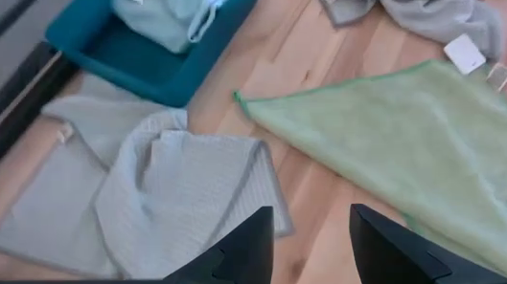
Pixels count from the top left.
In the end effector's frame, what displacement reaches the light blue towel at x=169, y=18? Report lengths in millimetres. Move 172 mm left, 102 mm up and 388 mm forward.
